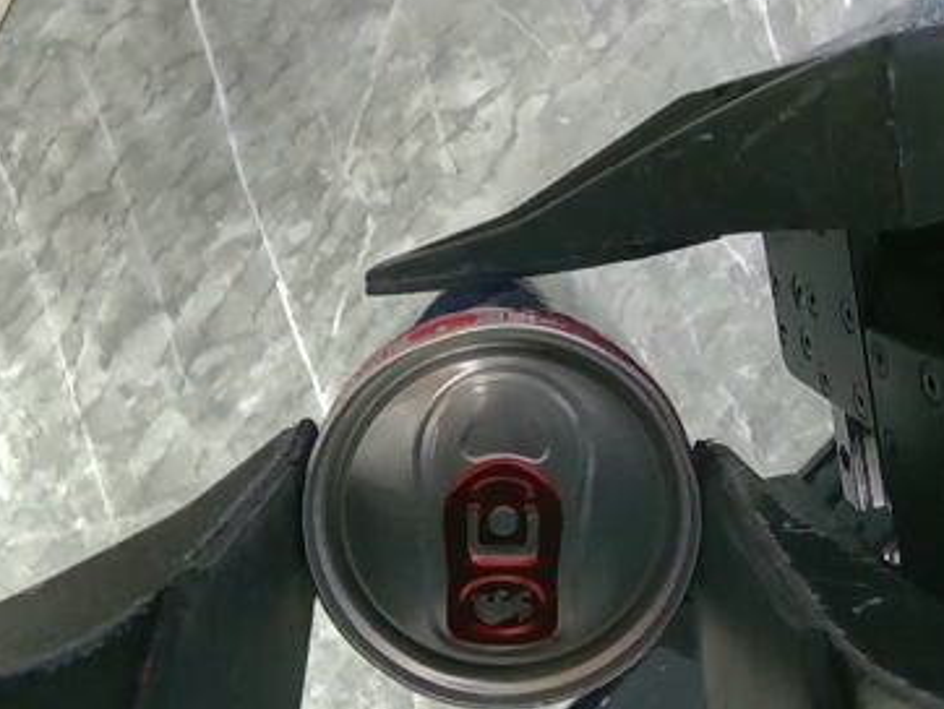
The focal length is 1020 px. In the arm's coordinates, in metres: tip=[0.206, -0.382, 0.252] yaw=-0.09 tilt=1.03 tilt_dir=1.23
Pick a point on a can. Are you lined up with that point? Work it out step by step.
Can: at (499, 478)
Where the gripper would land if it went straight down: (516, 461)
Gap right in the image ~ -0.009 m
Gap up in the image ~ -0.002 m
Image right, in the arm's axes = (cos(yaw), sin(yaw)) = (cos(-0.09), sin(-0.09)) = (0.996, -0.090)
Image up, in the arm's axes = (-sin(yaw), cos(yaw)) = (0.090, 0.996)
Move = gap right * image right + gap up * image up = -0.009 * (0.996, -0.090) + (-0.002) * (0.090, 0.996) = (-0.009, -0.001) m
New position = tip + move = (0.206, -0.382) + (-0.009, -0.001) = (0.197, -0.383) m
Length of the move = sqrt((-0.009)**2 + (-0.001)**2) = 0.009 m
Lined up (within 0.02 m)? 0.009 < 0.02, so yes
